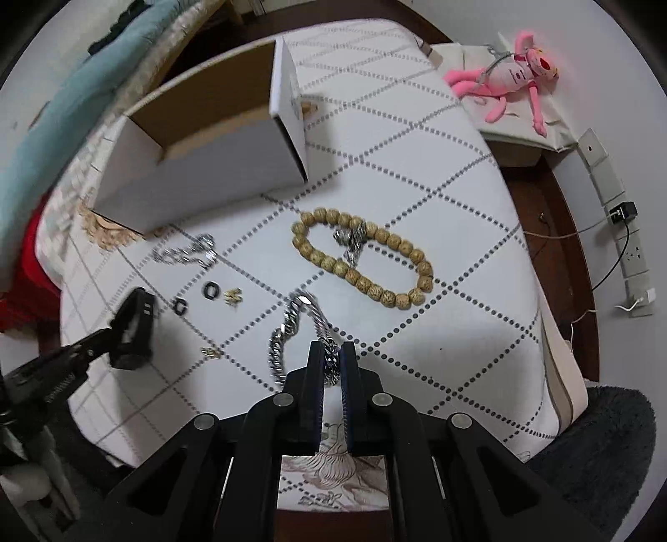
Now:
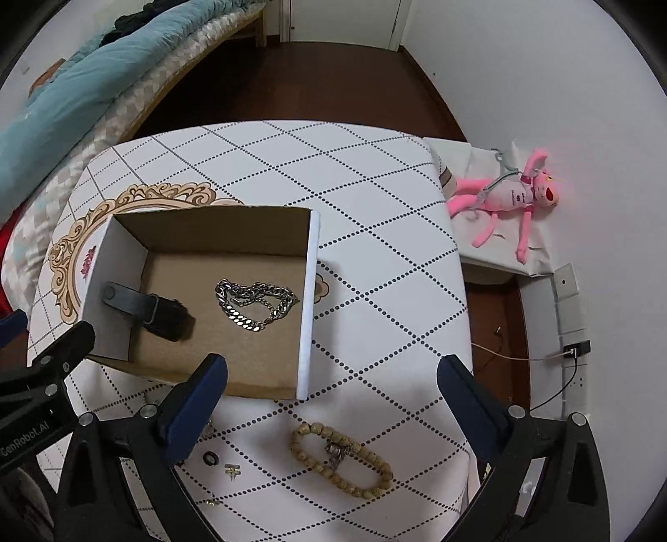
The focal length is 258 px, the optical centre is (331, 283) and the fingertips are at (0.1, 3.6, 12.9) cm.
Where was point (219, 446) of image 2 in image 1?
[220, 273]
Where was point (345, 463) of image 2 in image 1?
[364, 257]
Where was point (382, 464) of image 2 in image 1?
[411, 249]
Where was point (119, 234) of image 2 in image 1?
[132, 131]
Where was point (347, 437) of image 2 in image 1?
[357, 217]
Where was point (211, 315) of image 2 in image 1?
[209, 157]
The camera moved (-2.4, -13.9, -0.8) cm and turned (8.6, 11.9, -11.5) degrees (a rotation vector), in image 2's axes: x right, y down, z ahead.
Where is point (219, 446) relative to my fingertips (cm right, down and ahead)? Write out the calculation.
Same point in image 1: (220, 273)
Lens distortion: too large to triangulate
Depth by eye ≈ 16.7 cm
Right of the camera ≈ -9.3 cm
Down from the camera ≈ 13.6 cm
Offset = (right, down, depth) − fingertips = (-9.3, 13.6, 16.7) − (0.1, 3.6, 12.9) = (-9.4, 10.0, 3.8) cm
Would the fingertips close on that exact spot? no
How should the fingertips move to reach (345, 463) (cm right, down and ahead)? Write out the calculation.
Same point in image 1: (364, 257)
Lens distortion: too large to triangulate
Depth by eye ≈ 17.3 cm
Right of the camera ≈ 1.1 cm
Down from the camera ≈ 14.8 cm
Offset = (right, down, depth) − fingertips = (1.1, 14.8, 17.3) − (0.1, 3.6, 12.9) = (1.0, 11.2, 4.4) cm
Would the fingertips close on that exact spot? no
